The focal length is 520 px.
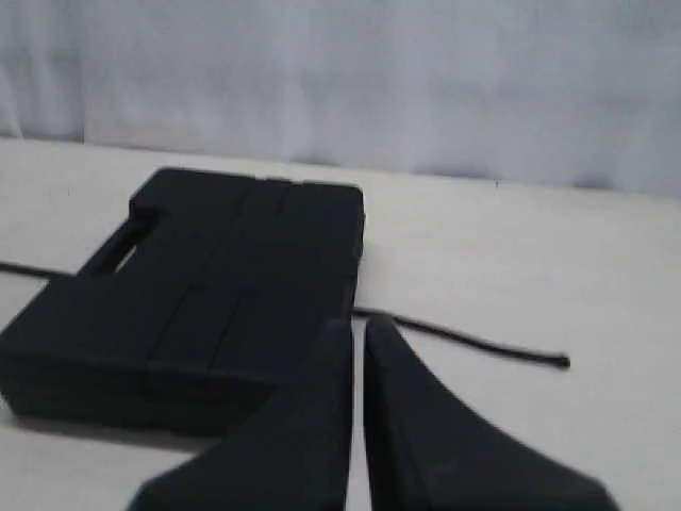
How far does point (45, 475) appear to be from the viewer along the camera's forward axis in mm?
308

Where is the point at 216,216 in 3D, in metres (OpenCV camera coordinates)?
(-0.110, -0.016, 0.471)

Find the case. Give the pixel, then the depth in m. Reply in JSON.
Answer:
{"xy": [214, 287], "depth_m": 0.372}

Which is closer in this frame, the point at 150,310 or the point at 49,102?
the point at 150,310

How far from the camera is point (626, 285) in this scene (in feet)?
1.72

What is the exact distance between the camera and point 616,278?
535mm

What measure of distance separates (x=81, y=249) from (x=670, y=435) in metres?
0.52

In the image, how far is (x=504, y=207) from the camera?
671 millimetres

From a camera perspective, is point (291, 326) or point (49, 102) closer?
point (291, 326)

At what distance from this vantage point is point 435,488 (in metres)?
0.05

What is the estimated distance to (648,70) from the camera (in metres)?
0.63

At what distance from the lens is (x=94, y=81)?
2.377 ft

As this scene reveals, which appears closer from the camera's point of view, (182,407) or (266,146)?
(182,407)

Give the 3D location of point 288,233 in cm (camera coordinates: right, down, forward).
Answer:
(-4.3, -0.1, 44.6)

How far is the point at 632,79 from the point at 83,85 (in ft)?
2.33

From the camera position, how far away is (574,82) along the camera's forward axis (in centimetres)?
65.1

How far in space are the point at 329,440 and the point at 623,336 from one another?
1.505ft
